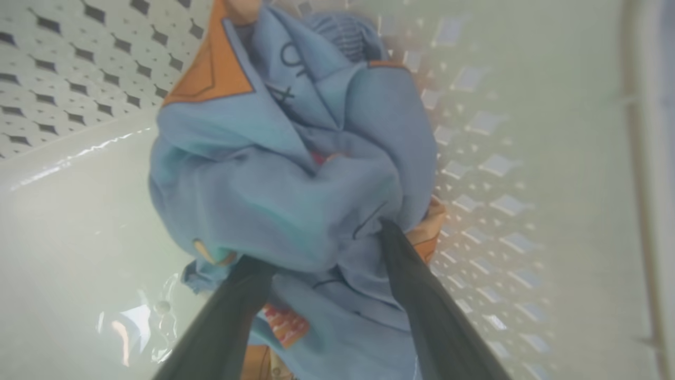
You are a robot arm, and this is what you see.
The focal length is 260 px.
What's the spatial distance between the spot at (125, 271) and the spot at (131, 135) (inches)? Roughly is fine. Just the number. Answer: 3
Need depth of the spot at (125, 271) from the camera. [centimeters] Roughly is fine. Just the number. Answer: 14
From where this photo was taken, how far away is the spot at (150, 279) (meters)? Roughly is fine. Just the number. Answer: 0.14
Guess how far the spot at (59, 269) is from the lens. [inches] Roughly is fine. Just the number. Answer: 5
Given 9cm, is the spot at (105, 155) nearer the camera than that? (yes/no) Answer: no
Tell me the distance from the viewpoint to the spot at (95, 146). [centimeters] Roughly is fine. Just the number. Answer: 12
